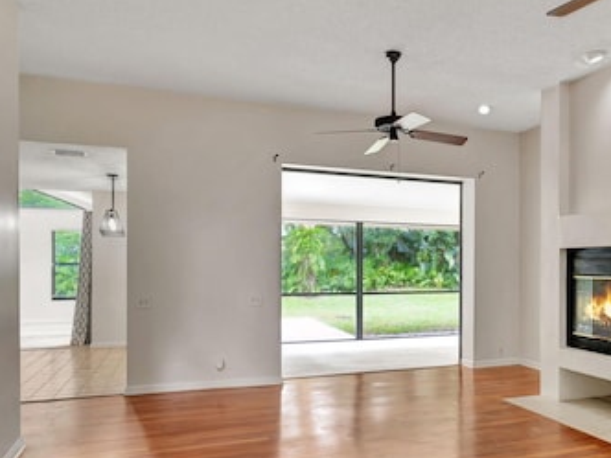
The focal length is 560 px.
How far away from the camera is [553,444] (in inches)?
143

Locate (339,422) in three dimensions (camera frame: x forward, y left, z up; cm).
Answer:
(449, -29, -157)

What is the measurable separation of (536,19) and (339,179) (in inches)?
168

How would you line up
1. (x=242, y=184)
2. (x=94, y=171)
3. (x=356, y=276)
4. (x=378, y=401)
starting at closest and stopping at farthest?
(x=378, y=401) → (x=242, y=184) → (x=94, y=171) → (x=356, y=276)

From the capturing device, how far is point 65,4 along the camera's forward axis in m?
4.09

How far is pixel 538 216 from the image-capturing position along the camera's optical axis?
6.44 m

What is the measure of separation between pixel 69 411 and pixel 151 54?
312 centimetres

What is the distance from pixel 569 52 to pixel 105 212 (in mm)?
7408

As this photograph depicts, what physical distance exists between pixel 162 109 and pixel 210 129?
479 mm

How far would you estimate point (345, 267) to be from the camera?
31.6 ft

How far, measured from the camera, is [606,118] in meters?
4.49

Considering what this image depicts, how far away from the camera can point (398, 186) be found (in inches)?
323

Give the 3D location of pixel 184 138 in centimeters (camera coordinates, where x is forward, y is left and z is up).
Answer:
(604, 116, 90)

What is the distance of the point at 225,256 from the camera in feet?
19.8

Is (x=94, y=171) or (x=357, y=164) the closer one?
(x=357, y=164)

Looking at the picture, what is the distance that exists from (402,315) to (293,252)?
7.40 ft

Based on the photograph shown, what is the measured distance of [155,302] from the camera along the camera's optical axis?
19.3 feet

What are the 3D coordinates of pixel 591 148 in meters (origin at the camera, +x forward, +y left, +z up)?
(4.64, -2.53, 0.72)

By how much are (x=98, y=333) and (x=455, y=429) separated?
7.07 metres

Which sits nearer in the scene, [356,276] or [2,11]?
[2,11]

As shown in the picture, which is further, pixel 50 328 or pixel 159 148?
pixel 50 328

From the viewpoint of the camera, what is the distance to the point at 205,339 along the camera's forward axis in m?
5.93

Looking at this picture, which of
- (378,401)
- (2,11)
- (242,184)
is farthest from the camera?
(242,184)
